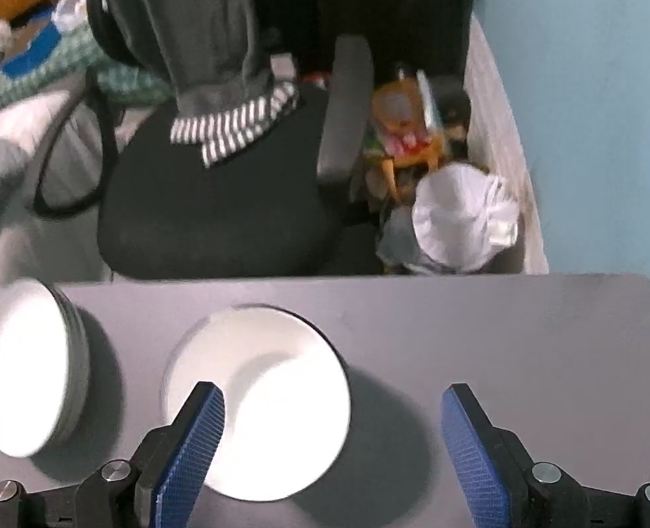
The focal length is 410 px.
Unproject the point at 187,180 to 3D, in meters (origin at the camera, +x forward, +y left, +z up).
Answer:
(0.668, 0.235, 0.146)

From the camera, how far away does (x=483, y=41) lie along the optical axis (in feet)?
2.434

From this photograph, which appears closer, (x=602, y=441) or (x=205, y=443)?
(x=205, y=443)

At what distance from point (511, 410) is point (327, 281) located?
171 millimetres

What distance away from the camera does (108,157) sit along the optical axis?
725 millimetres

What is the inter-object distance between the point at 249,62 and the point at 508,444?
0.710 metres

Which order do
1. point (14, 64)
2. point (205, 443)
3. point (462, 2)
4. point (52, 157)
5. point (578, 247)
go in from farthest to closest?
point (14, 64), point (52, 157), point (462, 2), point (578, 247), point (205, 443)

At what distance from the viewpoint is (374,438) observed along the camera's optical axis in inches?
10.69

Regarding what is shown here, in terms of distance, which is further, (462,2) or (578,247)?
(462,2)

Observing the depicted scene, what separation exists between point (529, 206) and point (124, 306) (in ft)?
2.016

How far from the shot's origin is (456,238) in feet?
2.255

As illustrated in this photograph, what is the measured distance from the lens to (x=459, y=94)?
37.83 inches

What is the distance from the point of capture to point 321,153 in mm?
444

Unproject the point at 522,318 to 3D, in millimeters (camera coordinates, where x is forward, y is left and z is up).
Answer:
(280, -148, -39)

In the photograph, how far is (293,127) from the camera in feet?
2.165

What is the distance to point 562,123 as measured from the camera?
0.451m

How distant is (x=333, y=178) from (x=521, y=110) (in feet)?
1.327

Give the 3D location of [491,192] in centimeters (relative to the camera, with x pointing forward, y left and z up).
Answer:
(64.3, -27.8, 12.2)

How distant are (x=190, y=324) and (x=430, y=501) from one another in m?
0.236

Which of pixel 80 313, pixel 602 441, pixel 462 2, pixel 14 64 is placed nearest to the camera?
pixel 602 441

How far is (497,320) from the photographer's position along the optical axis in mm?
284

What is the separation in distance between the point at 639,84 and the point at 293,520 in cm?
46.1

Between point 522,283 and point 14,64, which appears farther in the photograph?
point 14,64
